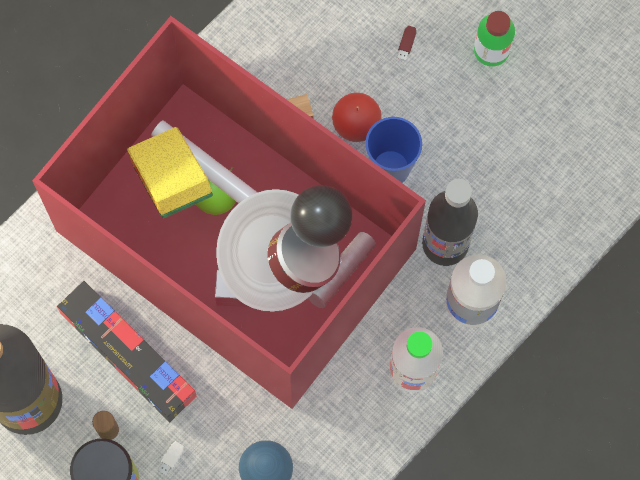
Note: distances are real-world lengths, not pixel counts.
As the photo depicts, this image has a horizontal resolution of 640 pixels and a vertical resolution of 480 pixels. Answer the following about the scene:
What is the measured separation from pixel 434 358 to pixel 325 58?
0.459 meters

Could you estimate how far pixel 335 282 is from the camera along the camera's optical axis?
2376 millimetres

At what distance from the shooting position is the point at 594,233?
8.139ft

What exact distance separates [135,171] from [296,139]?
0.237 meters

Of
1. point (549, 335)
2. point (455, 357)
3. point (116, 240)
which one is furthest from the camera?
point (549, 335)

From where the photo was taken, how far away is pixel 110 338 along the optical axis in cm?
240.1

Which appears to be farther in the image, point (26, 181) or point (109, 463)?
point (26, 181)

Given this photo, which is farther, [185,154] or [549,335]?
[549,335]

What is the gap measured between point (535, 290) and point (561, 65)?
307mm

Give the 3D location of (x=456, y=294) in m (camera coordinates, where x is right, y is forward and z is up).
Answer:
(0.165, 2.347, -0.066)

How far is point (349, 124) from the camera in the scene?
2462mm

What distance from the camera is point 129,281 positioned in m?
2.423

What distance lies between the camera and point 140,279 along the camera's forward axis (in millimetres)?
2350

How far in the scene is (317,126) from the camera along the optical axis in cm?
228.5

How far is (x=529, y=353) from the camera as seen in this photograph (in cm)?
314.5

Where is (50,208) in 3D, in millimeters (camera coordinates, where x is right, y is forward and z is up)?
(-327, 2351, 38)

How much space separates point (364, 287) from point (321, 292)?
98 millimetres
